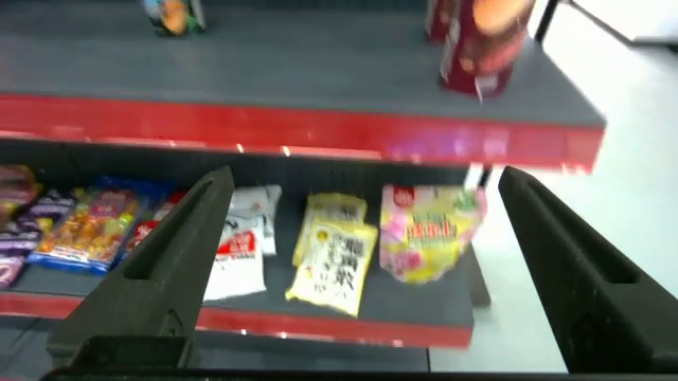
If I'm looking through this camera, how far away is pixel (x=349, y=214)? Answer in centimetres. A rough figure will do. 76
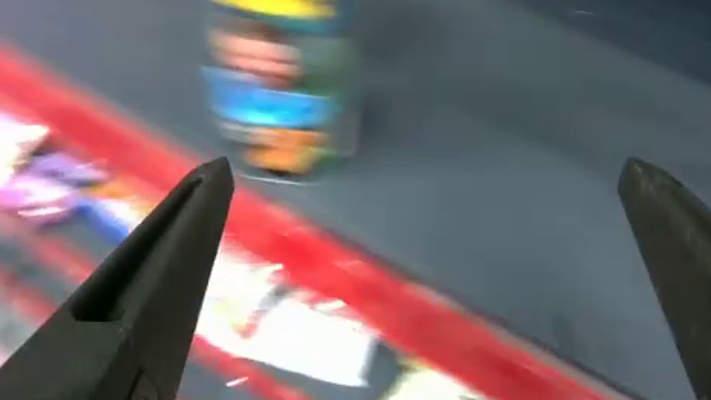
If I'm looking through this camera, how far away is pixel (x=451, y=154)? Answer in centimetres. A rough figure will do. 33
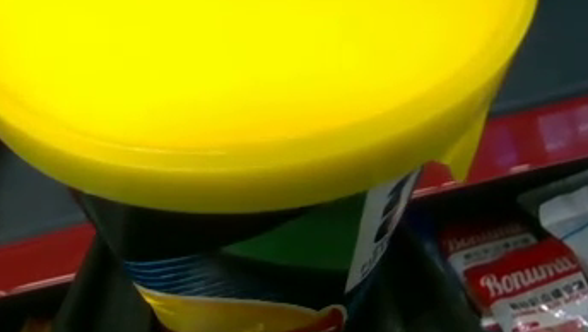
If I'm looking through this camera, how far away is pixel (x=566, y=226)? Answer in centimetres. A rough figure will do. 76
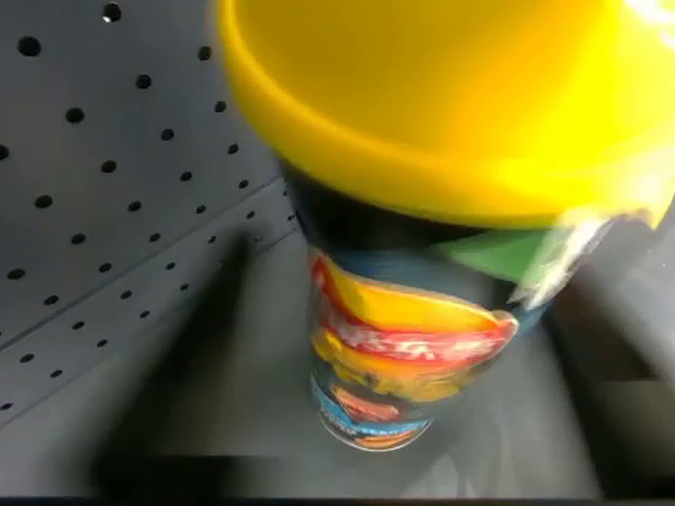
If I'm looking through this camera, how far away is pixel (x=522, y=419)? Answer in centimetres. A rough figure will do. 22
